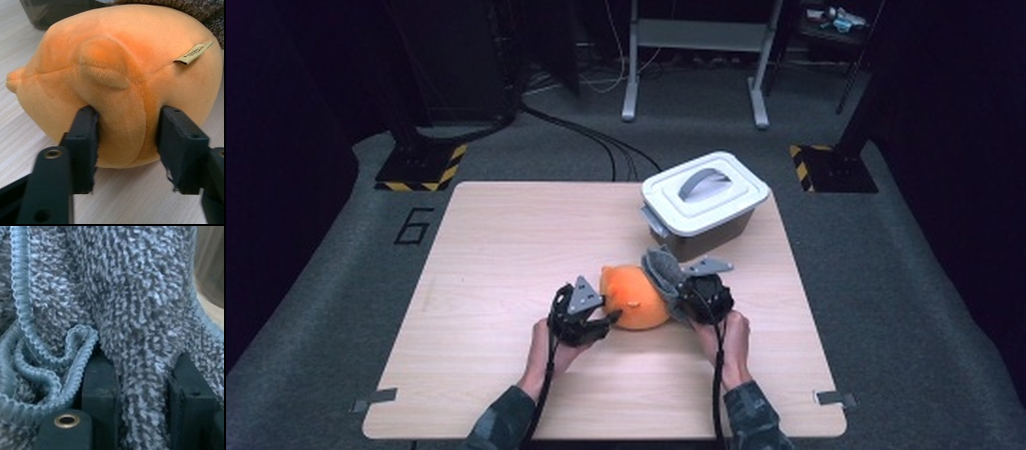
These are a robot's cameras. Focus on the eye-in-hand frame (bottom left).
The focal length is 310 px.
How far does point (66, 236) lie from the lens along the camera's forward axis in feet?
0.332

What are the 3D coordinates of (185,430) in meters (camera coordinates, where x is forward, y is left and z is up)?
(0.073, -0.017, -0.022)

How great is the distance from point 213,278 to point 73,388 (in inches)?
6.05

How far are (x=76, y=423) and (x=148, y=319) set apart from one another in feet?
0.113

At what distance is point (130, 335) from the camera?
0.281 feet

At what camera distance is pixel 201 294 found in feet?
0.736

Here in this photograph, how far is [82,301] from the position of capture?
3.83 inches

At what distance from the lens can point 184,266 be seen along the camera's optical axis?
92 millimetres

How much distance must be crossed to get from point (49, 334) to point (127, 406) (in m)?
0.033

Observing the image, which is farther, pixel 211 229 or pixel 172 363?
pixel 211 229

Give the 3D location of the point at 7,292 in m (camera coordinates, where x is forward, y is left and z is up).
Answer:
(0.099, 0.033, 0.014)

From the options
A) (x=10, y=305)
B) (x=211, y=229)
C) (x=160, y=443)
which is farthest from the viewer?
(x=211, y=229)

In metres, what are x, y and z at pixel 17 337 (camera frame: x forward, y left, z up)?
(0.094, 0.028, 0.000)

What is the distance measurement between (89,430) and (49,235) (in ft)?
0.213

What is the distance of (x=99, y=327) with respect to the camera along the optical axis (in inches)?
3.66

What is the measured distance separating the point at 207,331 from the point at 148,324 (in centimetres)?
3.2

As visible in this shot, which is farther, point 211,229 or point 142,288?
point 211,229

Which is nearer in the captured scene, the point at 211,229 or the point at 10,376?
the point at 10,376

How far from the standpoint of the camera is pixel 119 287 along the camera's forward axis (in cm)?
8.8

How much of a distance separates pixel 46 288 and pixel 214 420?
0.060 m

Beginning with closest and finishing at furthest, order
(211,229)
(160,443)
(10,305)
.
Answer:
(160,443) → (10,305) → (211,229)

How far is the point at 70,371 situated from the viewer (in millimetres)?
86

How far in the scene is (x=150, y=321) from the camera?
0.085m
